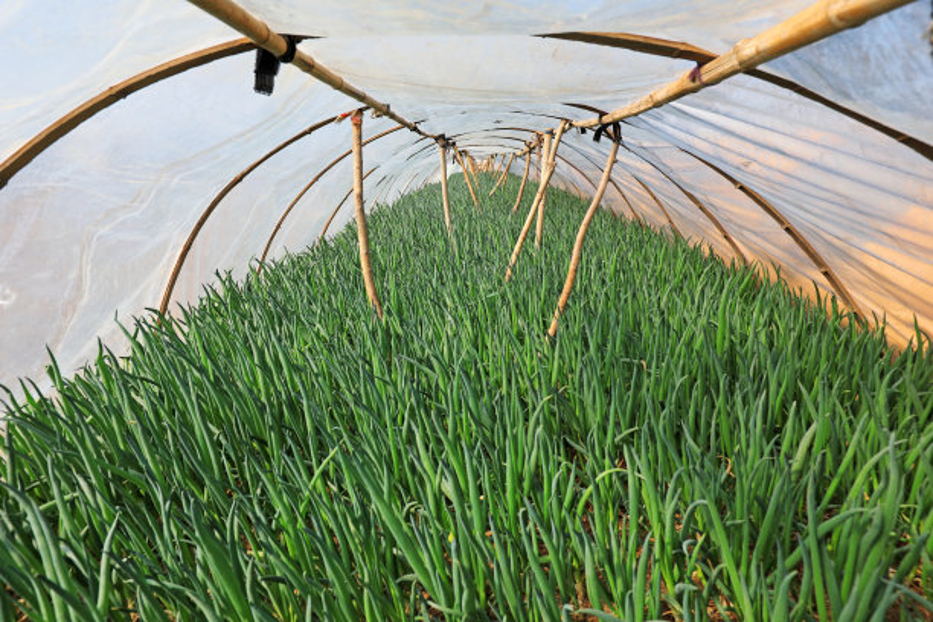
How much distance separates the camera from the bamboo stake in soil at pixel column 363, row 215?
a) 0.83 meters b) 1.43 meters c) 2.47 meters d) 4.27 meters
c
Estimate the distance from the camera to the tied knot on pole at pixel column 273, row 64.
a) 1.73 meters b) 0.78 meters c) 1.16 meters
a
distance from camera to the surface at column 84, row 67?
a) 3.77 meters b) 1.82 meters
b
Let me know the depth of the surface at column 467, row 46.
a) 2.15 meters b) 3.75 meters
a
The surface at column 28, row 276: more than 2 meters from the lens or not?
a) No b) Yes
b
